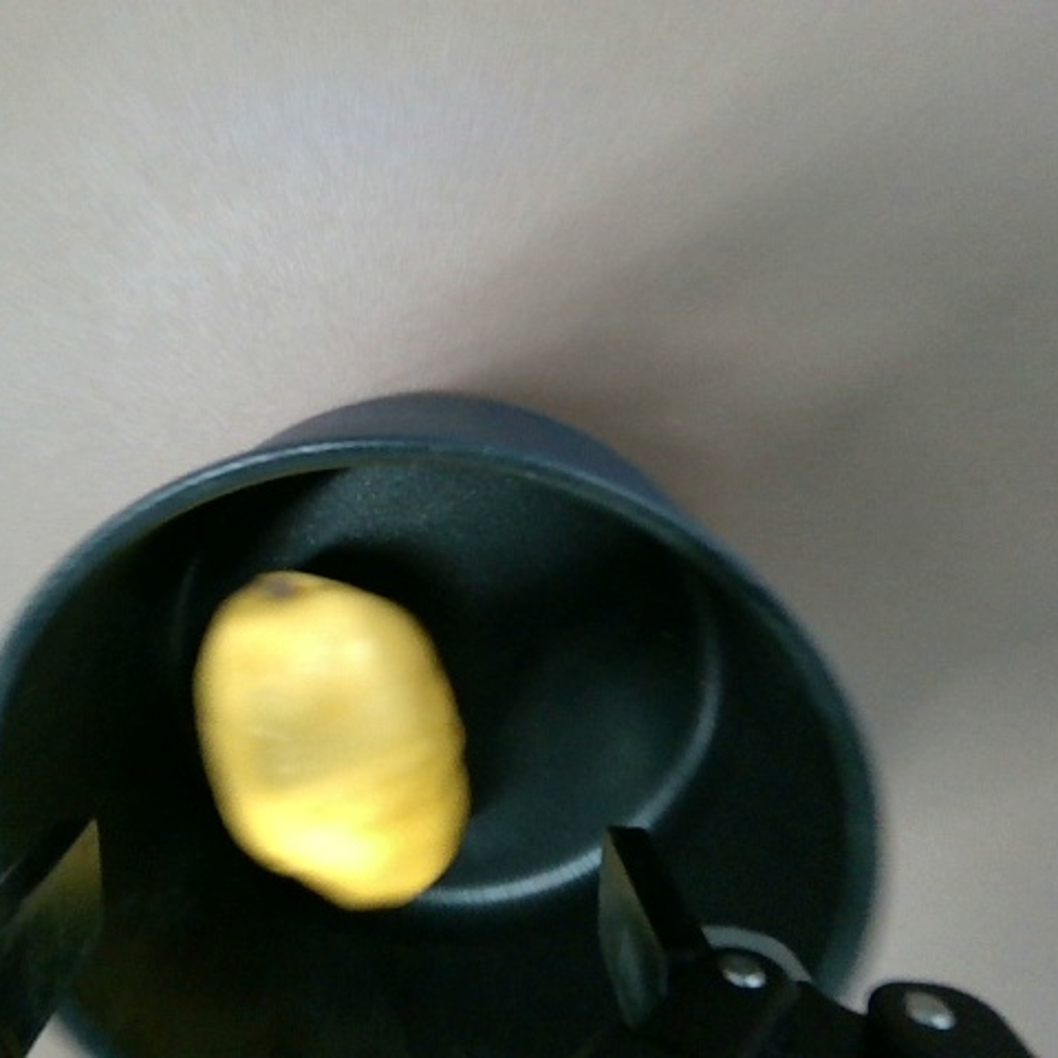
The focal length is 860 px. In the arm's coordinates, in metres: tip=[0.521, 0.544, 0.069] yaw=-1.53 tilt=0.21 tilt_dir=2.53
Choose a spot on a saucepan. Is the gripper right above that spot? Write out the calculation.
Saucepan: pixel (585, 706)
Where the gripper would land: (376, 776)
Offset right in the picture ~ 0.049 m
Offset up in the picture ~ -0.007 m, after correcting for the viewing angle (in raw pixels, the point is above the landing spot)
Picture right, in the arm's axes = (cos(yaw), sin(yaw)) = (cos(-1.53), sin(-1.53)) = (0.041, -0.999)
Picture up, in the arm's axes = (-sin(yaw), cos(yaw)) = (0.999, 0.041)
Move = offset right * picture right + offset up * picture up = 0.049 * (0.041, -0.999) + (-0.007) * (0.999, 0.041) = (-0.005, -0.049) m
Target = tip + move = (0.521, 0.544) + (-0.005, -0.049) = (0.516, 0.495) m
Length of the move = sqrt((-0.005)**2 + (-0.049)**2) = 0.049 m
Lined up (within 0.02 m)? 0.049 >= 0.02, so no
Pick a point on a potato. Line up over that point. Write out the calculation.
Potato: pixel (331, 739)
Where the gripper would land: (376, 776)
Offset right in the picture ~ -0.010 m
Offset up in the picture ~ 0.008 m
Picture right, in the arm's axes = (cos(yaw), sin(yaw)) = (cos(-1.53), sin(-1.53)) = (0.041, -0.999)
Picture up, in the arm's axes = (-sin(yaw), cos(yaw)) = (0.999, 0.041)
Move = offset right * picture right + offset up * picture up = -0.010 * (0.041, -0.999) + 0.008 * (0.999, 0.041) = (0.008, 0.010) m
Target = tip + move = (0.521, 0.544) + (0.008, 0.010) = (0.529, 0.554) m
Length of the move = sqrt(0.008**2 + 0.010**2) = 0.013 m
Lined up already (within 0.02 m)? 0.013 < 0.02, so yes
